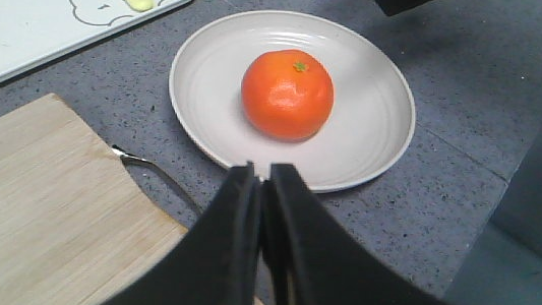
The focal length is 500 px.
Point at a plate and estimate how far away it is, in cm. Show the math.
Location: (367, 131)
Edges: (172, 65), (413, 130)
Apparent span = √((413 − 172)² + (130 − 65)²) = 250 px
Actual span ≈ 19.6 cm
Distance = focal length × actual span ÷ apparent span = 500 × 19.6 ÷ 250 = 39.2 cm
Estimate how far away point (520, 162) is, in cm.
41.3
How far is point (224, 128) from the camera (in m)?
0.394
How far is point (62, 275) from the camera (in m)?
0.281
